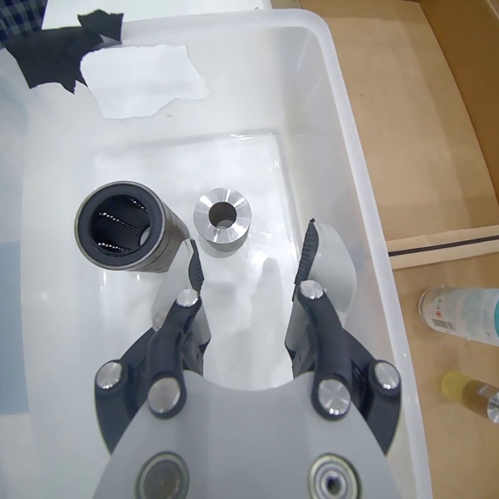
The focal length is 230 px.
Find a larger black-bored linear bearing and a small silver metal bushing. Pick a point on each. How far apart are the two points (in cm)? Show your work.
Larger black-bored linear bearing: pixel (122, 233), depth ≈ 14.9 cm
Small silver metal bushing: pixel (222, 219), depth ≈ 16.2 cm
Gap across the image ≈ 6.5 cm
Depth gap = 16.2 − 14.9 = 1.3 cm
Straight-line distance = √(gap across the image² + depth gap²) = √(6.5² + 1.3²) = 6.6 cm
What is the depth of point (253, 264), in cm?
19.7
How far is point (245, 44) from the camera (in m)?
0.13
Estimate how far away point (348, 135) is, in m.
0.11
